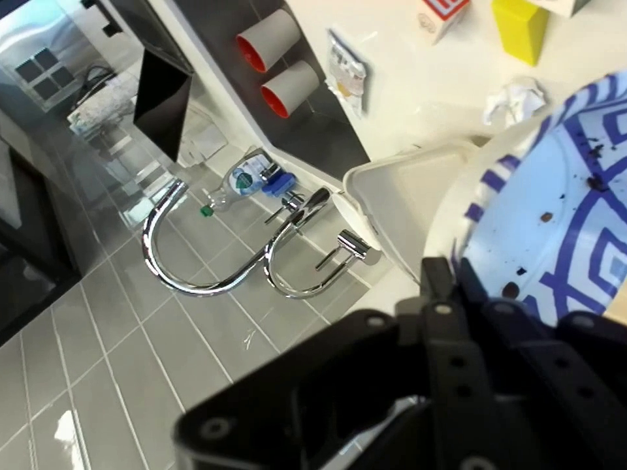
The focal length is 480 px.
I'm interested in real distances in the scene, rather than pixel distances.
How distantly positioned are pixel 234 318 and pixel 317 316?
0.724ft

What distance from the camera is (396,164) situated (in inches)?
19.08

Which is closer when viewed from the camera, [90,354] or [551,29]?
[551,29]

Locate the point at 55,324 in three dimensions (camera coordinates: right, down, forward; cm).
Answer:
(-70.3, 24.5, 138.9)

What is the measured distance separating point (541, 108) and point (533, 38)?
0.071 metres

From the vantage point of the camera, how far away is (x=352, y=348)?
107mm

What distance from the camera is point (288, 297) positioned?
3.255 feet

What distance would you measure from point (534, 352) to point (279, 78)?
1044 millimetres

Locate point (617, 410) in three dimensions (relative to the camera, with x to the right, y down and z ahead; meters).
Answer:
(0.052, 0.030, 0.077)

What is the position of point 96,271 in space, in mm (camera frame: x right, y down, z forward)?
(-639, 108, 1493)

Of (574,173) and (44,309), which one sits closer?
(574,173)

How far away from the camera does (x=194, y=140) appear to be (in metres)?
1.527

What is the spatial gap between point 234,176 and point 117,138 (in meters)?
1.178

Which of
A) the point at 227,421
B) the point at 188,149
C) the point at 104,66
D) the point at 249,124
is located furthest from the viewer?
the point at 104,66

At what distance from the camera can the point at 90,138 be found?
2.317 m

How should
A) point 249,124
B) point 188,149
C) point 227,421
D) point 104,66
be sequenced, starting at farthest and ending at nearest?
point 104,66
point 188,149
point 249,124
point 227,421

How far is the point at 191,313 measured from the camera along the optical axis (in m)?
1.148

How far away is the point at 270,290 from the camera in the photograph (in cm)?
106.2

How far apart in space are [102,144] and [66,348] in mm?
1185

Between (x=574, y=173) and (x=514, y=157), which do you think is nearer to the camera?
(x=514, y=157)

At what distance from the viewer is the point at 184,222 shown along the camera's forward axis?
132.1 centimetres

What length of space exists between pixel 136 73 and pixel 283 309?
170.9cm

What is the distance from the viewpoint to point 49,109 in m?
2.697
